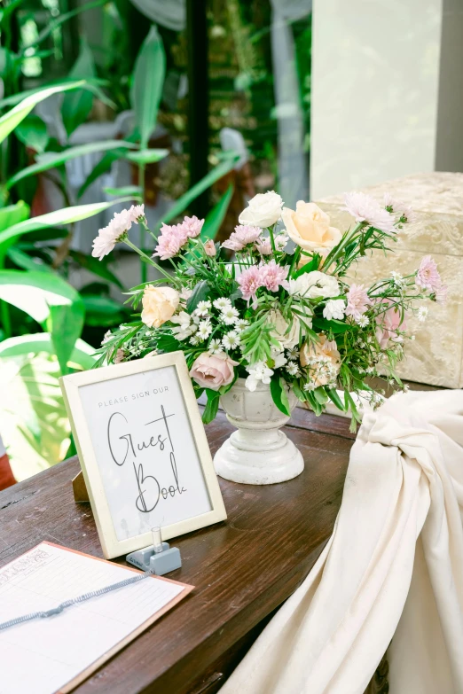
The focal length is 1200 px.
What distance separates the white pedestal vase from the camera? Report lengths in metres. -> 1.53 metres
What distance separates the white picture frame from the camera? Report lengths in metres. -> 1.38 metres
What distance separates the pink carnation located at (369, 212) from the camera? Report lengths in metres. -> 1.39 metres
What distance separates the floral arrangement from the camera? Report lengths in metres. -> 1.41 metres
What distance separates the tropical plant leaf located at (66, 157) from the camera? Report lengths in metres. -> 2.75 metres
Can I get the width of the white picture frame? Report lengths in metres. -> 0.15 metres
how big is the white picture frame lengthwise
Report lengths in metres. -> 0.21 metres
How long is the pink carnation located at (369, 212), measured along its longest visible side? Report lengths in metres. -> 0.07 metres
